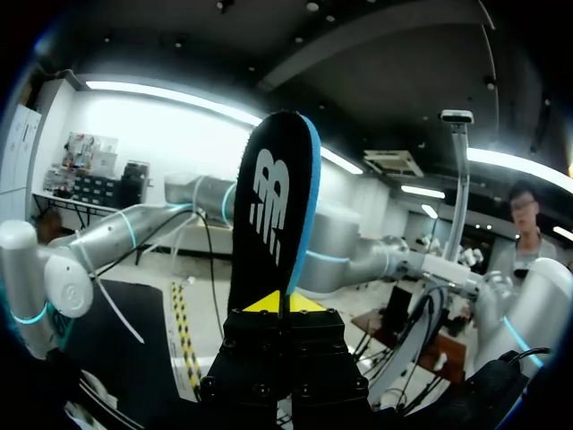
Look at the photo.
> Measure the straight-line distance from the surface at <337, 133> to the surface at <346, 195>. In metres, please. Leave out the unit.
1.70
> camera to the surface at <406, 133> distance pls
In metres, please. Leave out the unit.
2.91
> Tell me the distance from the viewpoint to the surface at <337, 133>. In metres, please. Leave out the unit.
3.73
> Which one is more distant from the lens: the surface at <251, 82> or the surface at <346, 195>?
surface at <346, 195>
